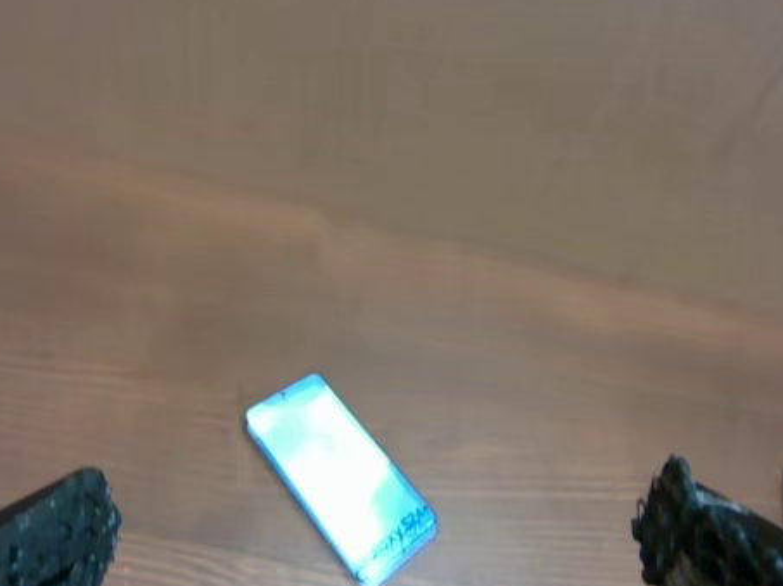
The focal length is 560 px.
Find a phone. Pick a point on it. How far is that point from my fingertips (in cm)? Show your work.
Where the fingertips would meet: at (383, 500), depth ≈ 9.5 cm
Phone: at (374, 517), depth ≈ 40.8 cm
Forward = object depth − fingertip depth = 40.8 − 9.5 = 31.3 cm
Right of the fingertips ≈ -1.0 cm
Down from the fingertips ≈ 12.3 cm
Straight-line distance = √(forward² + right² + down²) = √(31.3² + (-1.0)² + 12.3²) = 33.6 cm
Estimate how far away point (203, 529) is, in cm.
38.4
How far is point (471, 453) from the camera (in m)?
0.471
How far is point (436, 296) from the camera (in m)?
0.585
